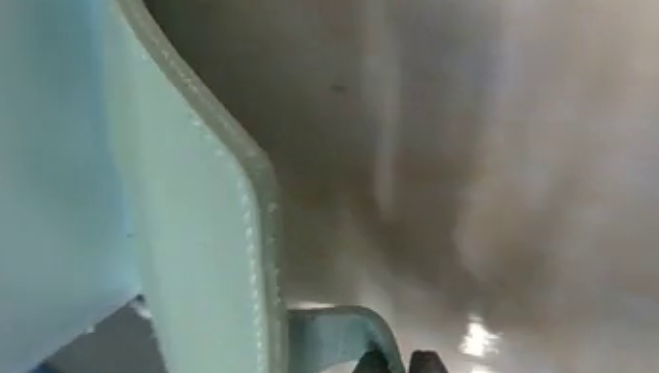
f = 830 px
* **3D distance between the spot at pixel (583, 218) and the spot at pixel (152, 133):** 6.7 cm
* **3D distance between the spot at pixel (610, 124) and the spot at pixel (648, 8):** 1.7 cm
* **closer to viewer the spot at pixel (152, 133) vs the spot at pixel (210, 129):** The spot at pixel (210, 129)
